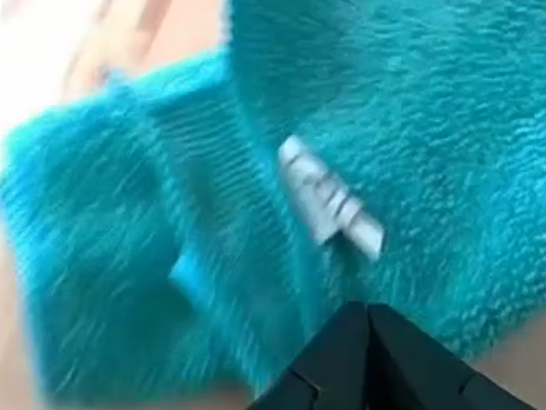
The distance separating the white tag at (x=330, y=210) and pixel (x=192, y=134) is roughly 39 mm.
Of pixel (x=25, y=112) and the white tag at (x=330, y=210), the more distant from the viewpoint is pixel (x=25, y=112).
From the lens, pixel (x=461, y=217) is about 117 mm away.
